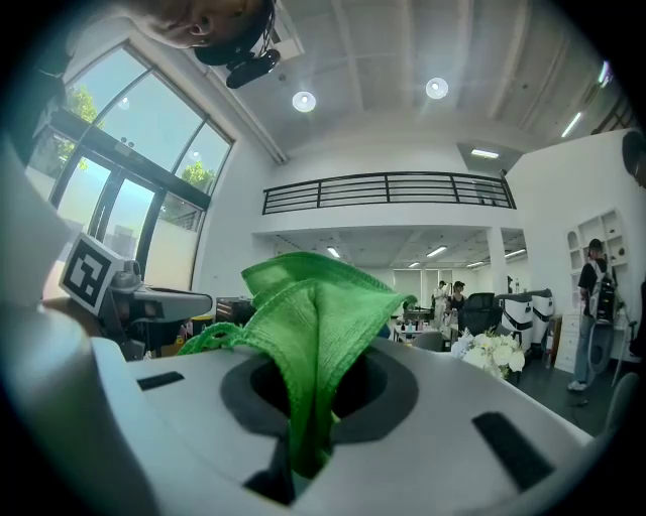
Check which of the spot at <196, 147> and the spot at <428, 313> is farther from the camera. Answer in a sentence.
Answer: The spot at <428, 313> lies farther out.
Check which of the spot at <252, 258> and the spot at <430, 276> is farther from the camera. Answer in a sentence.
Answer: The spot at <430, 276> lies farther out.
Check which of the spot at <337, 120> and the spot at <460, 212> is farther from the camera. Answer in a sentence.
Answer: The spot at <337, 120> lies farther out.
I'd like to know the distance between the spot at <460, 212> and the spot at <337, 120>. Tell me briefly.
Answer: About 359 cm.
How far from the camera would you say the spot at <239, 308> is? Answer in a sentence.
Answer: It's 223 cm away.
Distance from the spot at <239, 308> to the spot at <252, 258>? Tell me briefly.
Answer: ~164 cm
How far does the spot at <196, 147> sit from the spot at <428, 313>? Answer in a sentence.
Answer: They're about 773 cm apart.
